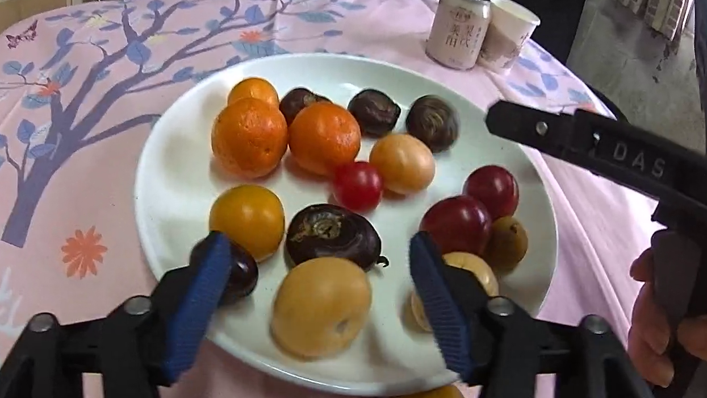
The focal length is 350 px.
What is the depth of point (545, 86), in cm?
37.2
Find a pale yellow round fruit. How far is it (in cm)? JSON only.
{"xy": [322, 306], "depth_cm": 12.2}
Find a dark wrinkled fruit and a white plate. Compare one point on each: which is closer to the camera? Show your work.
Dark wrinkled fruit: at (432, 118), depth ~ 24.6 cm
White plate: at (391, 357), depth ~ 13.5 cm
Comparison: 13.5 < 24.6
Closer: white plate
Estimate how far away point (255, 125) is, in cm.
18.7
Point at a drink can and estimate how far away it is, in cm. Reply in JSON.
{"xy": [464, 11], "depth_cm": 33.6}
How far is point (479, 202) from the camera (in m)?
0.170
